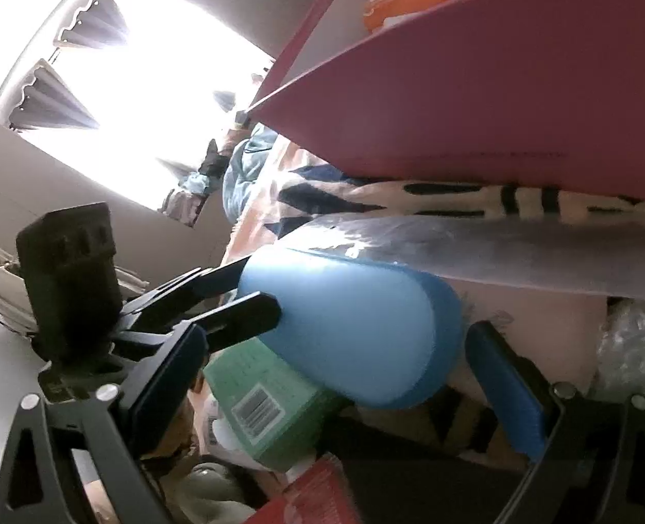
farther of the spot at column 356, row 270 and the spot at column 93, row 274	spot at column 93, row 274
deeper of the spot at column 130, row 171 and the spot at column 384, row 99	spot at column 130, row 171
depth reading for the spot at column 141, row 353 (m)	0.127
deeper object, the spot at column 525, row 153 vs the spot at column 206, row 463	spot at column 206, row 463
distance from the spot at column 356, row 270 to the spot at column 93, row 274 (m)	0.163
